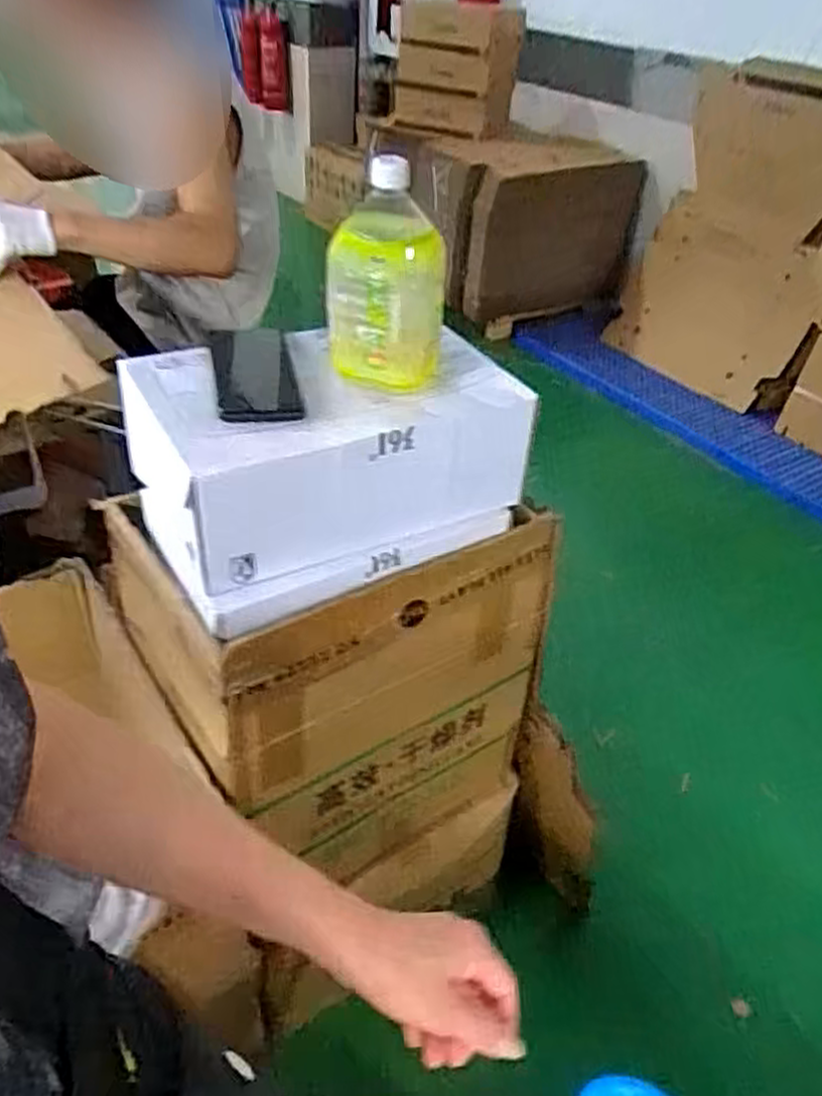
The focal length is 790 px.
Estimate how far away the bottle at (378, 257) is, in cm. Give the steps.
Edges: (389, 152), (389, 391)
Physical size: about 21.5 cm
Apparent size = 391 - 152 = 239 px
Depth = focal length * physical size / apparent size = 790 * 21.5 / 239 = 71.1 cm
